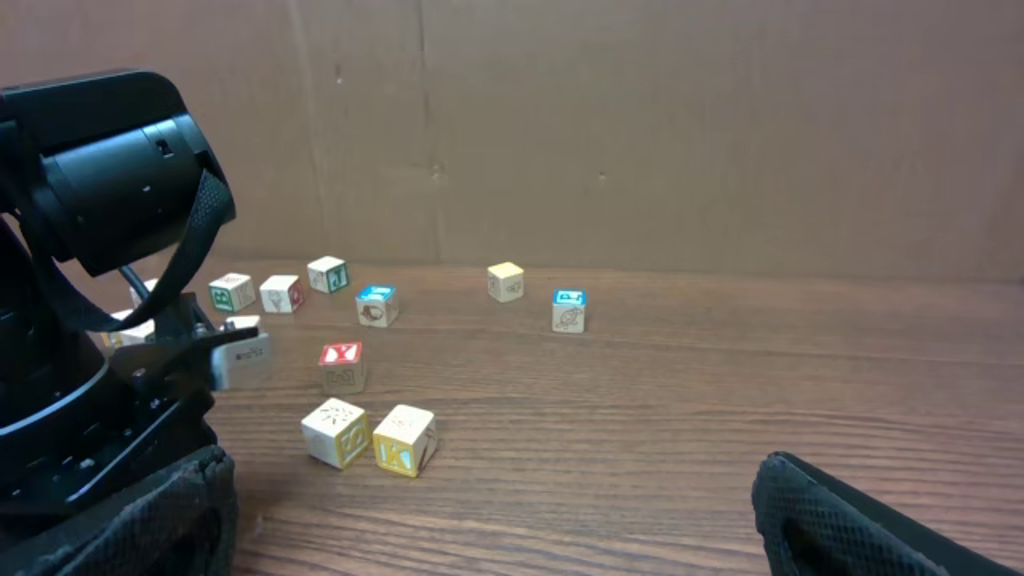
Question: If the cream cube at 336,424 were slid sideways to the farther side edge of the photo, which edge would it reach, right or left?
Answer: Right.

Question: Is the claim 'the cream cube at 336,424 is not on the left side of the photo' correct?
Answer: No.

